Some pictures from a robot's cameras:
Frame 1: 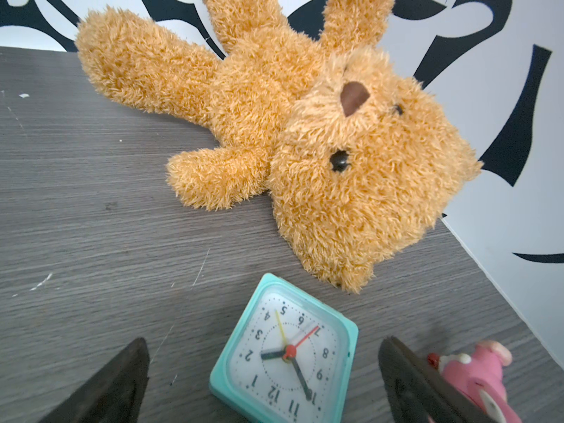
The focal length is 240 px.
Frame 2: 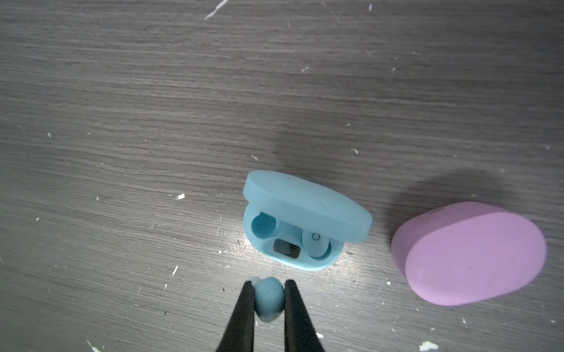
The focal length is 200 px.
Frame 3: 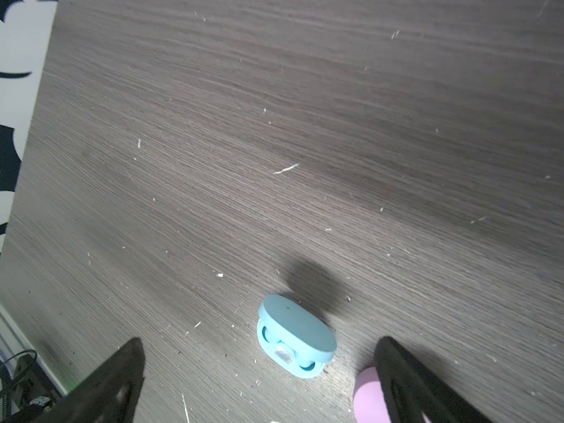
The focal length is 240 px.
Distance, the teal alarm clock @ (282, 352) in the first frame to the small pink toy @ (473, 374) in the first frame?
4 inches

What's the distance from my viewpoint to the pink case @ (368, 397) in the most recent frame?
7 inches

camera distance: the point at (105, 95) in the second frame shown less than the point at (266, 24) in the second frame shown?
No

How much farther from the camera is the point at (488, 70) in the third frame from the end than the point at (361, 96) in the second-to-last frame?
6 inches

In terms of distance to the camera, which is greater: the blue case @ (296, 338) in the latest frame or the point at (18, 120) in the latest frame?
The point at (18, 120) in the latest frame

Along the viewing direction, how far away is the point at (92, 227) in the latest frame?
12 inches

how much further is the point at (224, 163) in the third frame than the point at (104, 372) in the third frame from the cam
7 inches

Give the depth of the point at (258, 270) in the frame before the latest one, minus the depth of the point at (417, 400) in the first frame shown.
3 inches

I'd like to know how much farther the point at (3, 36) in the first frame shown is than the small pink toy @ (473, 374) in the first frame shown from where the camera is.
6 inches

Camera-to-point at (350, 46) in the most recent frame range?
8 inches

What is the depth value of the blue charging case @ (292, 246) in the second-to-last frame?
5 inches

